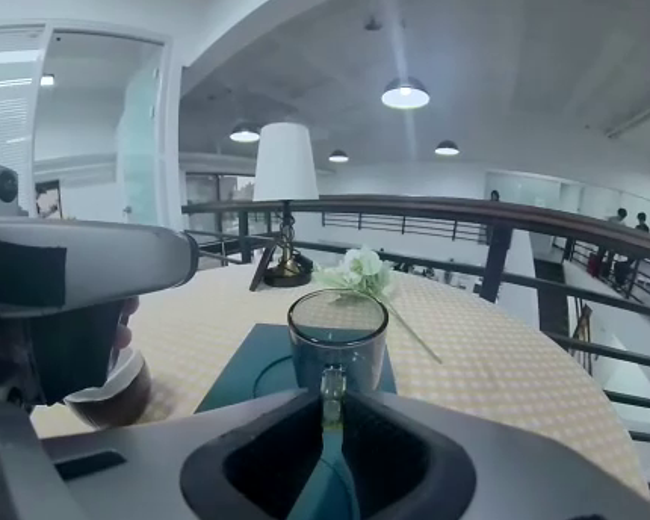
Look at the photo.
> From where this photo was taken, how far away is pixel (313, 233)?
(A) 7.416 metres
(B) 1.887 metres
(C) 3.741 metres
A
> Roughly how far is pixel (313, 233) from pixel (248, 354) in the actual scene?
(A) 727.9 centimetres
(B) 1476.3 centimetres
A
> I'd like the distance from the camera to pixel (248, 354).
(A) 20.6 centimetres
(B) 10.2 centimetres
A
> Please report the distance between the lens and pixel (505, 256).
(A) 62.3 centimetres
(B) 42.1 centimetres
A
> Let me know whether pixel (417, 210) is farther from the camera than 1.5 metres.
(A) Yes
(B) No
B
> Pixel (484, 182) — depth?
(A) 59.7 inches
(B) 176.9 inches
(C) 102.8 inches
B
